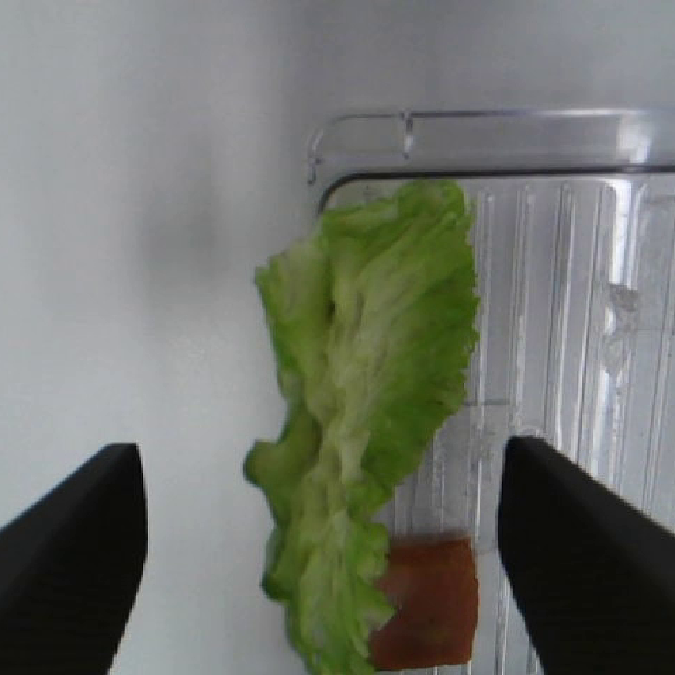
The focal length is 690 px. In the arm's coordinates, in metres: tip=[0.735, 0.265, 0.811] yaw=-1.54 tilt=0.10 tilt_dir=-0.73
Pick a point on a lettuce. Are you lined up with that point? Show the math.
Lettuce: at (369, 301)
Spot straight below the gripper: (320, 489)
Gap right in the picture ≈ 0.015 m
Gap up in the picture ≈ 0.020 m
Picture right, in the arm's axes = (cos(yaw), sin(yaw)) = (cos(-1.54), sin(-1.54)) = (0.031, -1.000)
Picture up, in the arm's axes = (-sin(yaw), cos(yaw)) = (1.000, 0.031)
Move = gap right × picture right + gap up × picture up = 0.015 × (0.031, -1.000) + 0.020 × (1.000, 0.031) = (0.020, -0.014) m
Goal = tip + move = (0.735, 0.265) + (0.020, -0.014) = (0.755, 0.251) m
Length of the move = √(0.020² + (-0.014)²) = 0.024 m
Lined up (within 0.02 m)? 0.024 ≥ 0.02, so no
